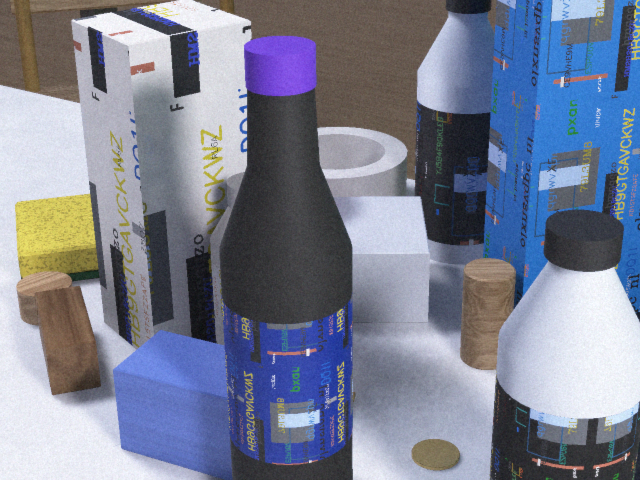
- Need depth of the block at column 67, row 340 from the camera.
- 65.0 centimeters
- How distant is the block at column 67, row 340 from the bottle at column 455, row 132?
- 28.9 centimeters
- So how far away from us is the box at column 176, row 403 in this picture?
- 57.6 centimeters
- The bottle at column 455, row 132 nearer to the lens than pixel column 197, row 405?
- no
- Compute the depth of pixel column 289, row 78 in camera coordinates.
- 46.4 centimeters
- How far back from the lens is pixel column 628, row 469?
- 47.1 centimeters
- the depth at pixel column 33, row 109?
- 111.9 centimeters
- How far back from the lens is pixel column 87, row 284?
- 78.1 centimeters
